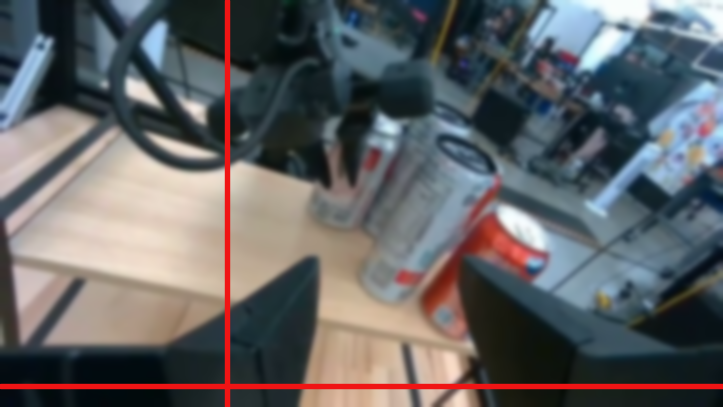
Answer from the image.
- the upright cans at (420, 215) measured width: 5 cm
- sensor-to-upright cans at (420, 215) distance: 30 cm
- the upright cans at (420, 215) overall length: 16 cm
